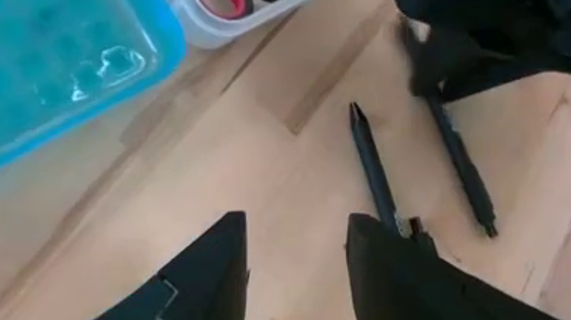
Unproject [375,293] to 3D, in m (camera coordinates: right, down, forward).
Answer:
(0.016, 0.023, 0.088)

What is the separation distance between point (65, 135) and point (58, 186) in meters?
0.023

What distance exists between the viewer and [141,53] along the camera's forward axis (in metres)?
0.227

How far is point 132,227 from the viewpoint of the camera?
0.714 feet

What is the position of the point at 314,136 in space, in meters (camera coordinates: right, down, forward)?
(0.015, -0.013, 0.268)

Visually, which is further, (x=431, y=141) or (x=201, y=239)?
(x=431, y=141)

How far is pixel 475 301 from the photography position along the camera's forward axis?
0.068 m

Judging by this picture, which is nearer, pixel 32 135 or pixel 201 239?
pixel 201 239

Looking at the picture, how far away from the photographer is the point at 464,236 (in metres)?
0.297

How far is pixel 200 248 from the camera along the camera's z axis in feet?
0.278

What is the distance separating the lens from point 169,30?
214 mm

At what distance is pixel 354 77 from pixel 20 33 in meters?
0.177

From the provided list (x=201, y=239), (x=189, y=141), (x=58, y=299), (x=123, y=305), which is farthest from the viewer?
(x=189, y=141)

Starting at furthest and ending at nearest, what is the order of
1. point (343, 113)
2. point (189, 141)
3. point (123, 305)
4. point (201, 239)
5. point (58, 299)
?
point (343, 113), point (189, 141), point (58, 299), point (201, 239), point (123, 305)

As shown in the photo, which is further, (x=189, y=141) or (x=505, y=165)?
(x=505, y=165)

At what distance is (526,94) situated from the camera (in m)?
0.348

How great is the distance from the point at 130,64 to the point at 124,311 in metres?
0.184

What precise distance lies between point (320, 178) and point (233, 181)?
5.0 cm

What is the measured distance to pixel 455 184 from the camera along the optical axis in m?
0.303

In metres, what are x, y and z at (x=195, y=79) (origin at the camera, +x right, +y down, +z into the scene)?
(-0.046, -0.041, 0.245)

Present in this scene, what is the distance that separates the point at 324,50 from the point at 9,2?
0.164 metres

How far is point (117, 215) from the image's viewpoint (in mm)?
216

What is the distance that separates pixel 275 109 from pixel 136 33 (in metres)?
0.081
